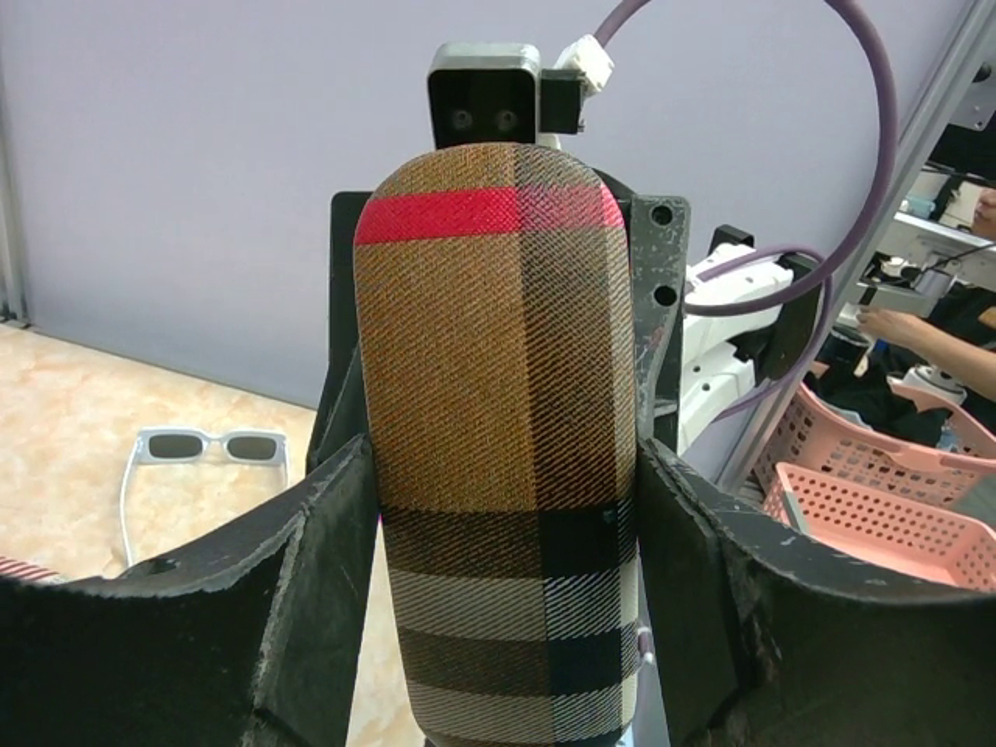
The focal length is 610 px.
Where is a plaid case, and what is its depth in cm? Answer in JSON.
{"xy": [492, 265], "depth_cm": 11.8}
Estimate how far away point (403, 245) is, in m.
0.121
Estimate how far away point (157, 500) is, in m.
0.597
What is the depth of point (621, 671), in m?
0.132
